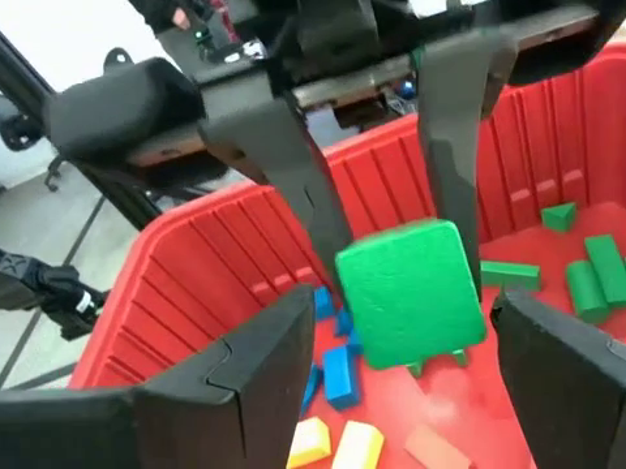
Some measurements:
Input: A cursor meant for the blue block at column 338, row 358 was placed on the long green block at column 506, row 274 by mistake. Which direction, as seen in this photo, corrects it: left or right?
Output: left
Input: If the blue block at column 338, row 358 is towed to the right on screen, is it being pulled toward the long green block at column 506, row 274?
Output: yes
